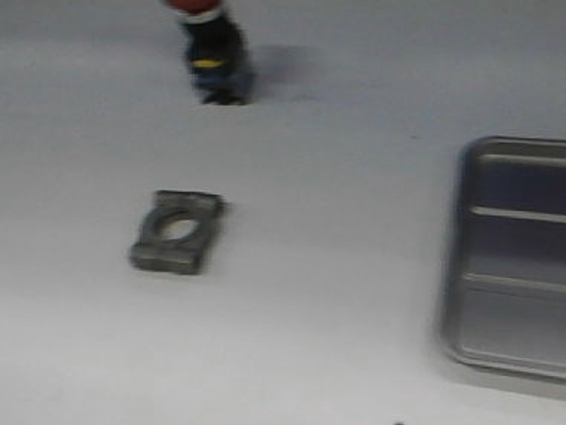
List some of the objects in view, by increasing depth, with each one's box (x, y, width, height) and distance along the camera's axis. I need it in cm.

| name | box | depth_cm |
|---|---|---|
| black object | [129, 190, 95, 85] | 40.0 |
| black object | [181, 13, 73, 93] | 43.6 |

